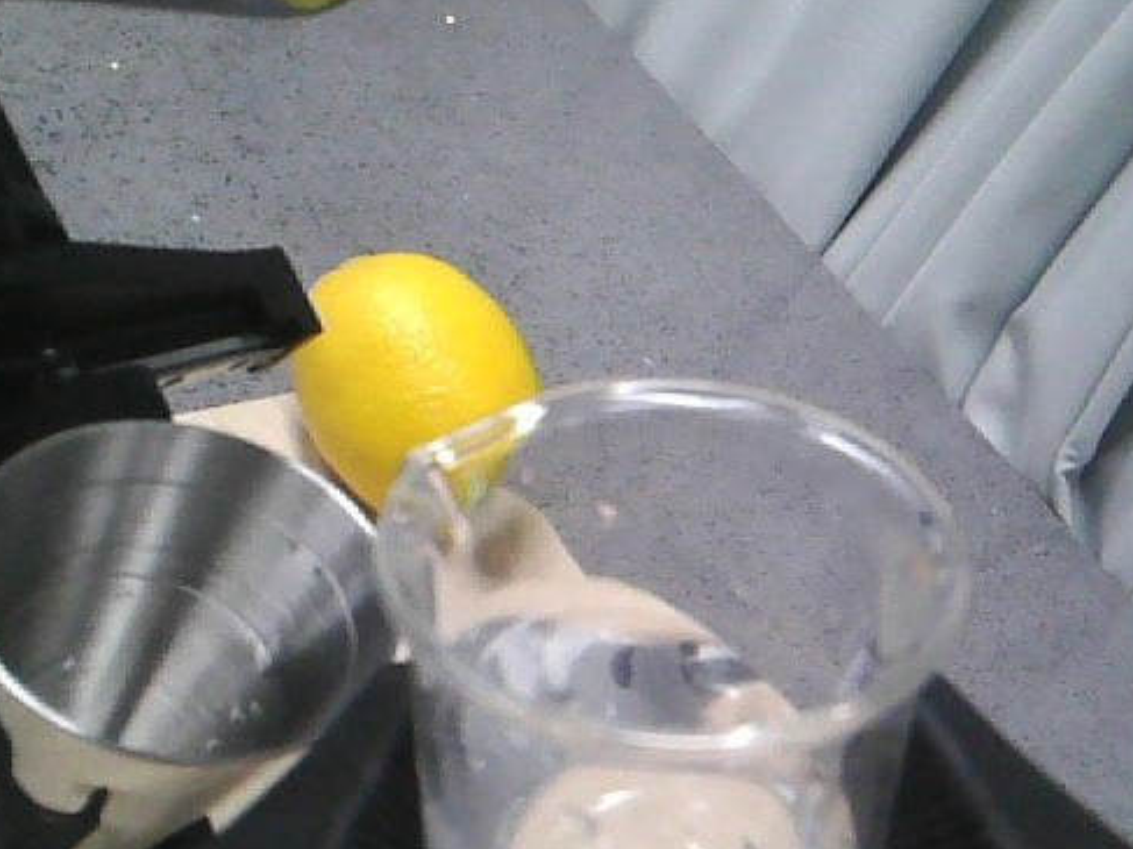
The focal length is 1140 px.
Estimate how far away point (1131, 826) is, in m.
0.447
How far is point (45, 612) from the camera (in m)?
0.146
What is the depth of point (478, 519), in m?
0.120
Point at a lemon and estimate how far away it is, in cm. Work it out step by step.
Location: (419, 354)
Opposite edges: (306, 424), (486, 293)
Span in the image = √((486 − 306)² + (424 − 293)²) = 223 px
Actual span ≈ 6.0 cm
Distance from the camera = focal length × actual span ÷ span in the image = 1140 × 6.0 ÷ 223 = 30.7 cm
